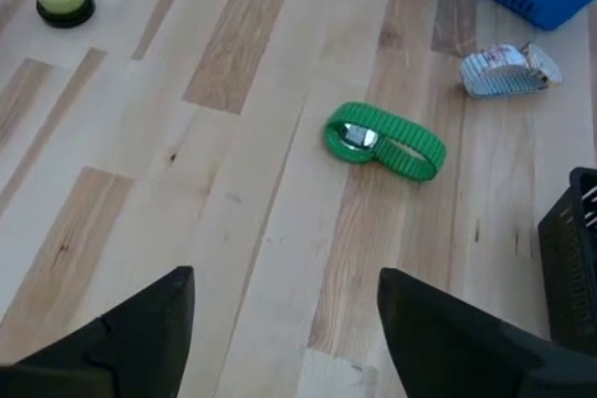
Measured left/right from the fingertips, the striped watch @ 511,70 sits 18.1 cm to the right.
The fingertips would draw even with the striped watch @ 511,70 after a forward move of 22.2 cm.
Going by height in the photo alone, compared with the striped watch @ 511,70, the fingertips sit lower.
